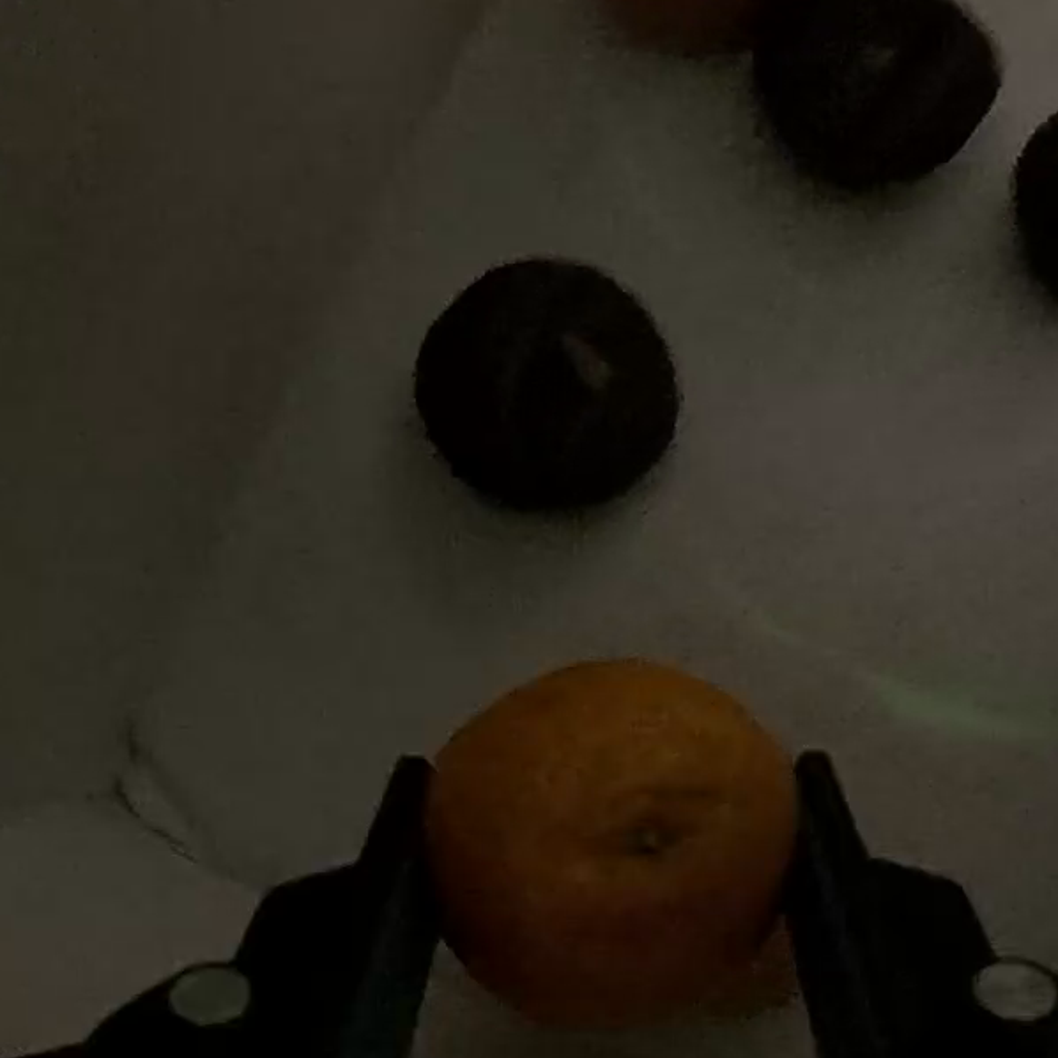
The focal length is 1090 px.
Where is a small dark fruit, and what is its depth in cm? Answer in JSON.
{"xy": [549, 400], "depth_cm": 16.3}
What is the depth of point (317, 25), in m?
0.147
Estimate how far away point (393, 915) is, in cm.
9.2
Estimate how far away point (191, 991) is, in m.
0.073
